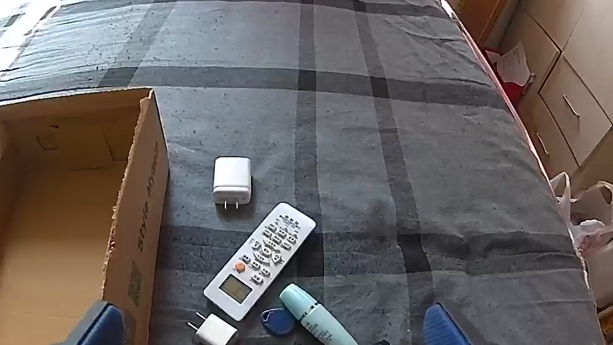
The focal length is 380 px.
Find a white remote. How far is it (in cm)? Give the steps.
Location: (271, 245)
Opposite edges: (243, 245), (278, 274)
Size in the image = sqrt((278 - 243)^2 + (274 - 245)^2) = 45 px
Actual size: about 4.6 cm
Depth = focal length * actual size / size in the image = 380 * 4.6 / 45 = 38.8 cm
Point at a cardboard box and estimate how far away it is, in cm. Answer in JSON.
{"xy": [51, 217], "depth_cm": 39.6}
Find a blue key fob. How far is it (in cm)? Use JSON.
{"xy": [278, 320], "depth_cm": 34.4}
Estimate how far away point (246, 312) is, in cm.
34.2
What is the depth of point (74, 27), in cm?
66.6
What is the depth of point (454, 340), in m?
0.091
